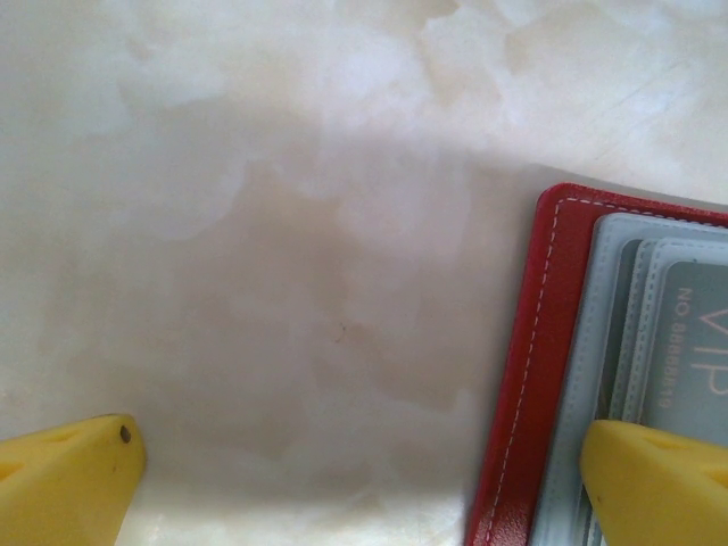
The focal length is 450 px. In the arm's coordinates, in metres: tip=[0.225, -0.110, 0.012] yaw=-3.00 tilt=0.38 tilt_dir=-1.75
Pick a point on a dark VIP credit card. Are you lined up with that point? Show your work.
Dark VIP credit card: at (686, 395)
Spot straight below the gripper: (357, 431)
Offset right in the image ≈ 0.064 m
Offset up in the image ≈ 0.012 m
Image right, in the arm's axes = (cos(yaw), sin(yaw)) = (cos(-3.00), sin(-3.00)) = (-0.990, -0.141)
Image up, in the arm's axes = (-sin(yaw), cos(yaw)) = (0.141, -0.990)
Move = offset right · image right + offset up · image up = 0.064 · (-0.990, -0.141) + 0.012 · (0.141, -0.990) = (-0.062, -0.021) m
Goal = tip + move = (0.225, -0.110) + (-0.062, -0.021) = (0.163, -0.131) m
Length of the move = √((-0.062)² + (-0.021)²) = 0.065 m
Lined up (within 0.02 m)? 0.065 ≥ 0.02, so no
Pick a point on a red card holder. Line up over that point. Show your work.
Red card holder: at (570, 209)
Spot straight below the gripper: (357, 431)
Offset right in the image ≈ 0.042 m
Offset up in the image ≈ 0.049 m
Image right, in the arm's axes = (cos(yaw), sin(yaw)) = (cos(-3.00), sin(-3.00)) = (-0.990, -0.141)
Image up, in the arm's axes = (-sin(yaw), cos(yaw)) = (0.141, -0.990)
Move = offset right · image right + offset up · image up = 0.042 · (-0.990, -0.141) + 0.049 · (0.141, -0.990) = (-0.035, -0.054) m
Goal = tip + move = (0.225, -0.110) + (-0.035, -0.054) = (0.190, -0.164) m
Length of the move = √((-0.035)² + (-0.054)²) = 0.064 m
Lined up already (within 0.02 m)? 0.064 ≥ 0.02, so no
